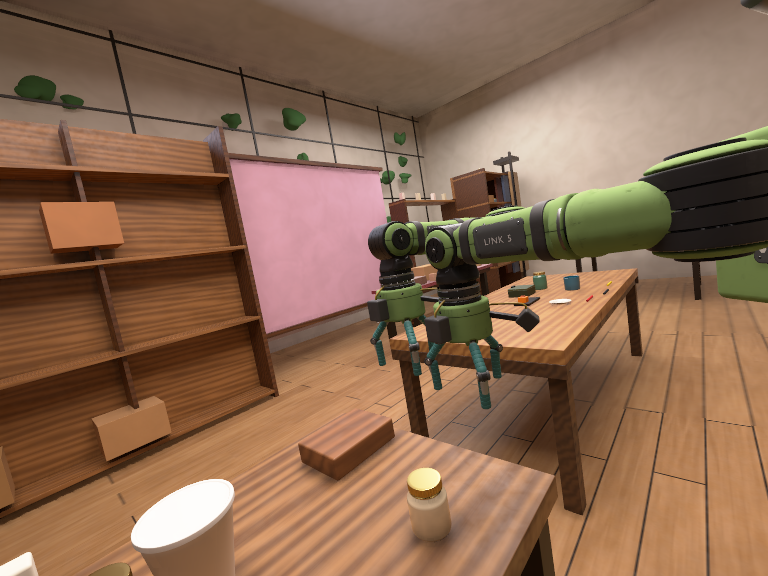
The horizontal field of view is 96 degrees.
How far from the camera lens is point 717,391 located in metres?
2.138

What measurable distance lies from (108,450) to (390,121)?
23.780ft

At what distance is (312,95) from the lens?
5968 millimetres

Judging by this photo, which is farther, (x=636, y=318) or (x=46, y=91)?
(x=46, y=91)

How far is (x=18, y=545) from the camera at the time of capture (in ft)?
5.987

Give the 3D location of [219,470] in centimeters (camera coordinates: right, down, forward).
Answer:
(-105.9, 117.5, 221.3)

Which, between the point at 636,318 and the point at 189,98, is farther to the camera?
the point at 189,98

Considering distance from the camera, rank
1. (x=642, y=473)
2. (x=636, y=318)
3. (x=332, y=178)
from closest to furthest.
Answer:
1. (x=642, y=473)
2. (x=636, y=318)
3. (x=332, y=178)

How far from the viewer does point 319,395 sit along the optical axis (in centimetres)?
318.0

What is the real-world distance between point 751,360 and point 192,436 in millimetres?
4238

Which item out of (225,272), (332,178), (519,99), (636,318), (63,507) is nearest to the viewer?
(63,507)

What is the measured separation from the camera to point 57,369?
223.3 cm

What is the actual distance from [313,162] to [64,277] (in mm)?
2706

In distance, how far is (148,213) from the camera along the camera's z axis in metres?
2.867

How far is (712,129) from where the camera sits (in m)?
4.980

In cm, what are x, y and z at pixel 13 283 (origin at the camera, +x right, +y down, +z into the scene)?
(-246.6, -3.0, 228.8)

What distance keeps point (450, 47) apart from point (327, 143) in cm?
245.7

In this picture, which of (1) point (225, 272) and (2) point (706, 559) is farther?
(1) point (225, 272)

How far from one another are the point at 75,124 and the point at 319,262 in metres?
2.932

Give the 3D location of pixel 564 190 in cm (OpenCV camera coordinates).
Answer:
(336.0, -181.5, 639.7)

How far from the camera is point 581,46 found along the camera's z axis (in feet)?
19.082

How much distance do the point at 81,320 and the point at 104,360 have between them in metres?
0.402

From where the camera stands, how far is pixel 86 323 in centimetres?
254.5
